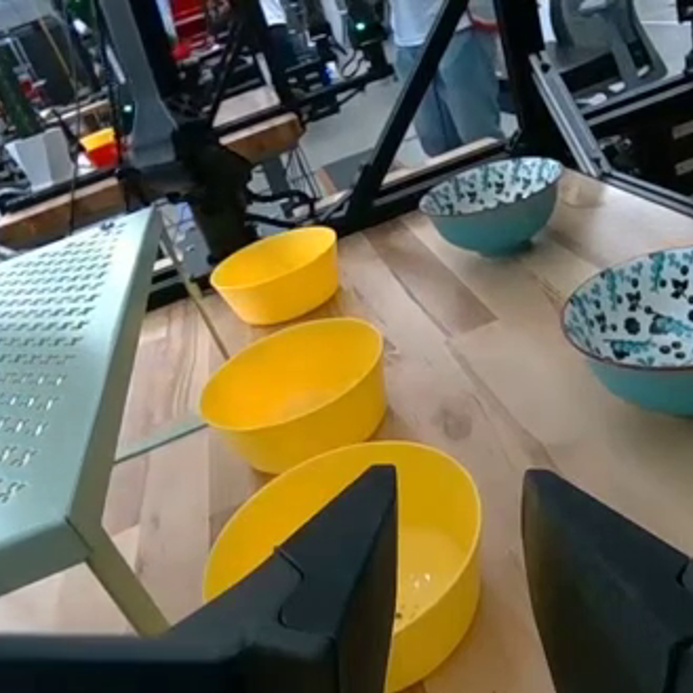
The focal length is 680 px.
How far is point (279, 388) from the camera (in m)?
0.481
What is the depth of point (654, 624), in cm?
6.4
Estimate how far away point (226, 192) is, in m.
0.719
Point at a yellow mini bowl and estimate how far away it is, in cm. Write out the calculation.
Pixel: (274, 281)
Endpoints: (224, 296), (336, 259)
Apparent size = √((336 - 224)² + (296 - 259)²) = 118 px
Real size ≈ 10.3 cm
Distance from the camera = focal length · real size / apparent size = 680 · 10.3 / 118 = 59.4 cm
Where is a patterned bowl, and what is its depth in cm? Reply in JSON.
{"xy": [687, 323], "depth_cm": 39.5}
